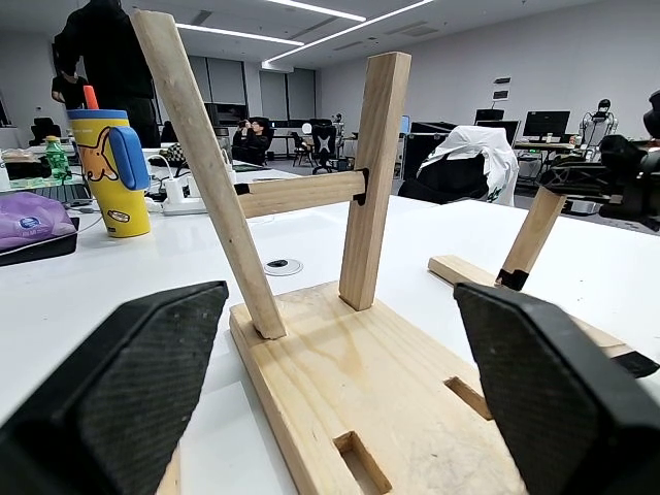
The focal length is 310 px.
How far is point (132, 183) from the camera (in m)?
0.53
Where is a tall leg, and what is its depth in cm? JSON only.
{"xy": [388, 69], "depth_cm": 23.2}
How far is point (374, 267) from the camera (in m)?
0.28
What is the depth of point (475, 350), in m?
0.09
